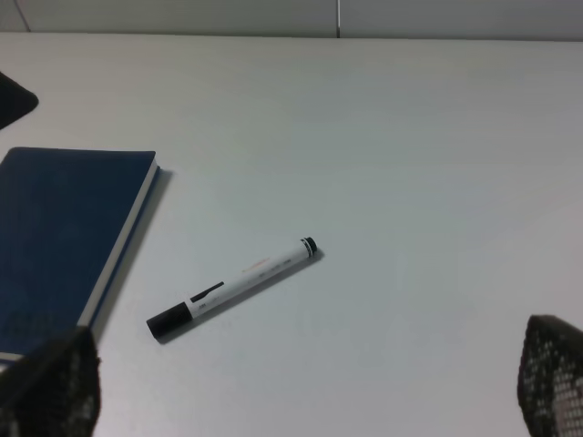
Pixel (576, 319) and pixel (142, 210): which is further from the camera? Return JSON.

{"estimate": "pixel (142, 210)"}

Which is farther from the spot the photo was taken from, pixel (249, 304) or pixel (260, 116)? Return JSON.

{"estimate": "pixel (260, 116)"}

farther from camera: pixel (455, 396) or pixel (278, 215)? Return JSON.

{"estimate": "pixel (278, 215)"}

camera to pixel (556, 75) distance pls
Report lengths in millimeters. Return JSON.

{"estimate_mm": 584}

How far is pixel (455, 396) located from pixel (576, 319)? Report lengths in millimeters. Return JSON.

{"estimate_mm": 109}

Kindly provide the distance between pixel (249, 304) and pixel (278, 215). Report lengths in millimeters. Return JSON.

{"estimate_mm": 94}

